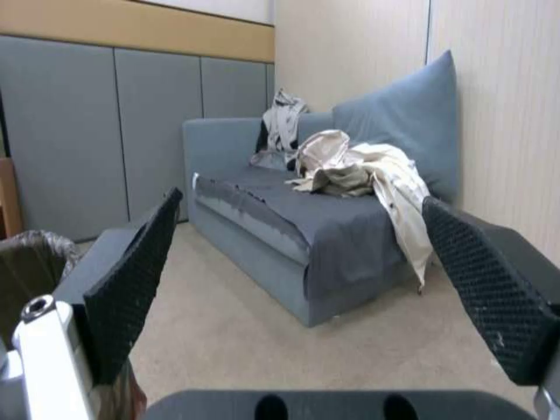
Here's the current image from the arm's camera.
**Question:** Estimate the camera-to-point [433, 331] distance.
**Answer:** Approximately 878 mm.

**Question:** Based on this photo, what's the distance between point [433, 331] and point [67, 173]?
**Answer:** It comes to 1872 mm.

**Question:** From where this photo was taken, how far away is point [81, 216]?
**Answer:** It's 1664 mm away.

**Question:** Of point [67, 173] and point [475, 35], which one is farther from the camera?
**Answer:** Point [67, 173] is deeper.

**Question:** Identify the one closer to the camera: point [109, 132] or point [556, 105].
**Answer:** I'd say point [556, 105].

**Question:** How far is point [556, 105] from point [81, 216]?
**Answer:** approx 2213 mm

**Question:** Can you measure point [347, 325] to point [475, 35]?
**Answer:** The distance is about 951 mm.

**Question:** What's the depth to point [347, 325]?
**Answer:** Roughly 925 mm from the viewpoint.

